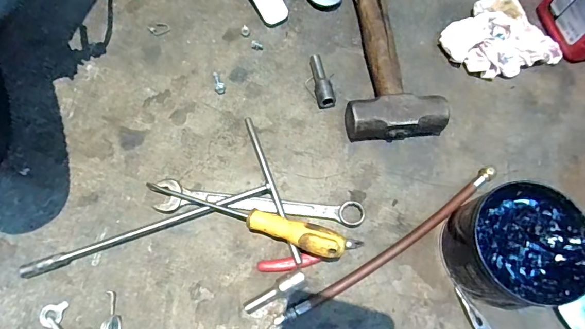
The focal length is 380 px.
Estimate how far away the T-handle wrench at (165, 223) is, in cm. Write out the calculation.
Opposite edges: (19, 270), (282, 204)
Physical size across the view ~ 32.5 cm
Apparent size = sqrt((282 - 19)**2 + (270 - 204)**2) = 271 px
Depth = focal length * physical size / apparent size = 380 * 32.5 / 271 = 45.6 cm
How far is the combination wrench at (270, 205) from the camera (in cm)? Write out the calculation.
Opposite edges: (169, 197), (365, 212)
Physical size across the view ~ 24.2 cm
Apparent size = sqrt((365 - 169)**2 + (212 - 197)**2) = 197 px
Depth = focal length * physical size / apparent size = 380 * 24.2 / 197 = 46.7 cm
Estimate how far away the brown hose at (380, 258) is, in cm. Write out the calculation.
Opposite edges: (271, 328), (495, 169)
Physical size across the view ~ 33.1 cm
Apparent size = sqrt((495 - 271)**2 + (328 - 169)**2) = 275 px
Depth = focal length * physical size / apparent size = 380 * 33.1 / 275 = 45.7 cm
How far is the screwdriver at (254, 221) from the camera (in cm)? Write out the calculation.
Opposite edges: (149, 183), (342, 255)
Physical size across the view ~ 24.2 cm
Apparent size = sqrt((342 - 149)**2 + (255 - 183)**2) = 206 px
Depth = focal length * physical size / apparent size = 380 * 24.2 / 206 = 44.6 cm
